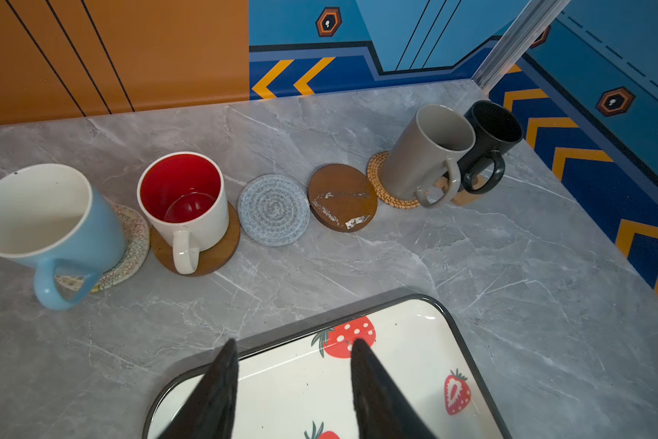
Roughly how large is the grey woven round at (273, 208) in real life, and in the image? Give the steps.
Actual size ≈ 10.7 cm
Edges: (264, 175), (283, 245)
Apparent size = √((283 − 264)² + (245 − 175)²) = 73 px
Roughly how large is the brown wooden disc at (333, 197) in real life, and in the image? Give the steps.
Actual size ≈ 10.9 cm
Edges: (308, 197), (377, 197)
Apparent size = 377 − 308 = 69 px
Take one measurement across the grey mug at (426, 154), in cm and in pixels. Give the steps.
Actual size ≈ 8.7 cm
Edges: (398, 139), (460, 173)
Apparent size = √((460 − 398)² + (173 − 139)²) = 71 px
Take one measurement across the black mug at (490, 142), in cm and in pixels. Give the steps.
Actual size ≈ 13.8 cm
Edges: (483, 193), (496, 103)
Apparent size = √((496 − 483)² + (193 − 103)²) = 91 px
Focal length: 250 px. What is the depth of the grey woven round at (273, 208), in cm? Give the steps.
Distance = focal length × actual size / apparent size = 250 × 10.7 / 73 = 36.6 cm
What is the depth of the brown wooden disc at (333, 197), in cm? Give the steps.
Distance = focal length × actual size / apparent size = 250 × 10.9 / 69 = 39.5 cm
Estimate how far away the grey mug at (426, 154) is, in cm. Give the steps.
Distance = focal length × actual size / apparent size = 250 × 8.7 / 71 = 30.6 cm
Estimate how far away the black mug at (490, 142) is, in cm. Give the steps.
Distance = focal length × actual size / apparent size = 250 × 13.8 / 91 = 37.9 cm
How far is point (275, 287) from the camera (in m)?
0.322
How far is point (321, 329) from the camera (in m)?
0.293
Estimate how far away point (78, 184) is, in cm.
24.4
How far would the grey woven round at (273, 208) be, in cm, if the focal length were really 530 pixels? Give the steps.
Distance = focal length × actual size / apparent size = 530 × 10.7 / 73 = 77.7 cm
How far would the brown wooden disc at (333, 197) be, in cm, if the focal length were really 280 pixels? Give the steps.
Distance = focal length × actual size / apparent size = 280 × 10.9 / 69 = 44.2 cm
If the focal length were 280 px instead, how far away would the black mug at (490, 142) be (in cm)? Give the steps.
Distance = focal length × actual size / apparent size = 280 × 13.8 / 91 = 42.5 cm
